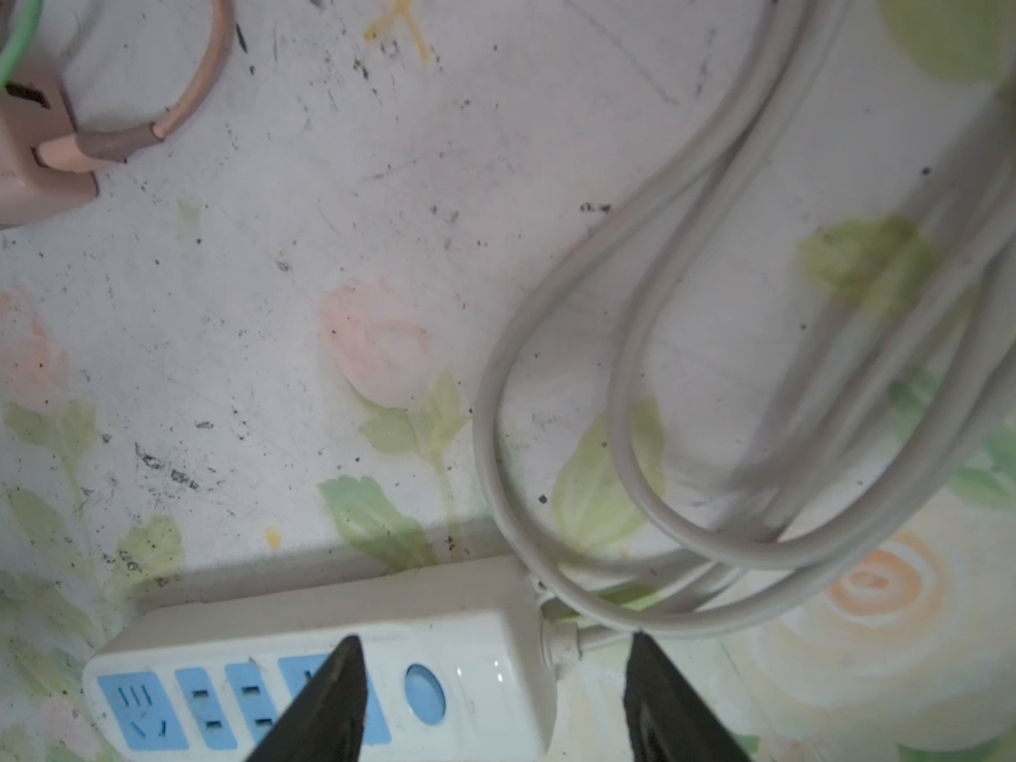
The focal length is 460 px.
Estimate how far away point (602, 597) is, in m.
0.153
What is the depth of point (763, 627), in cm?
14.2
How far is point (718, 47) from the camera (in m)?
0.112
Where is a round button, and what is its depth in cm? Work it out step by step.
Location: (424, 693)
Opposite edges: (410, 666), (439, 722)
Size in pixels = √((439 − 410)² + (722 − 666)²) = 63 px
True size ≈ 2.0 cm
Distance from the camera = focal length × true size ÷ size in pixels = 460 × 2.0 ÷ 63 = 14.6 cm
